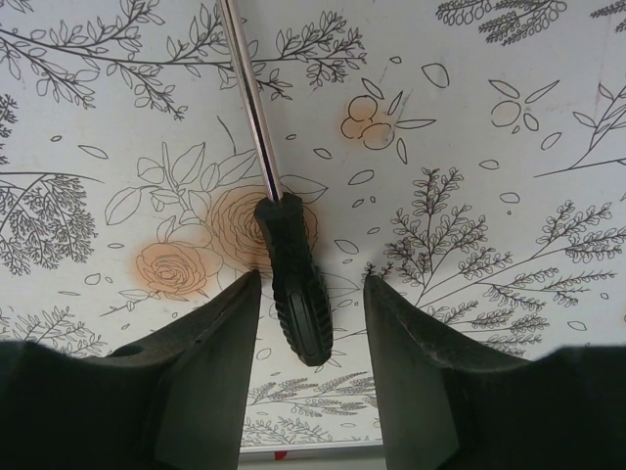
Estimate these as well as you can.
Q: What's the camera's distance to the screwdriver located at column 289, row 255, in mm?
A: around 127 mm
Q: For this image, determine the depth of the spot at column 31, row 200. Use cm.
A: around 13.2 cm
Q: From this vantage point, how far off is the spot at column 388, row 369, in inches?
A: around 3.8 in
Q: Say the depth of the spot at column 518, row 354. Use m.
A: around 0.172 m
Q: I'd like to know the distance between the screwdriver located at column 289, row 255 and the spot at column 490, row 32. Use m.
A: around 0.085 m
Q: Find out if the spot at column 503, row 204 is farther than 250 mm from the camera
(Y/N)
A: N
